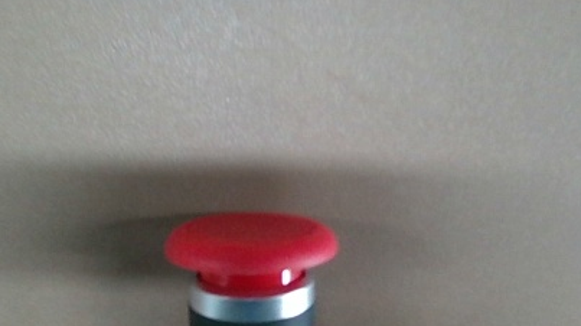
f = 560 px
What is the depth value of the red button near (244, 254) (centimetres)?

12.1

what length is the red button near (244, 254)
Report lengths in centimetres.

3.8

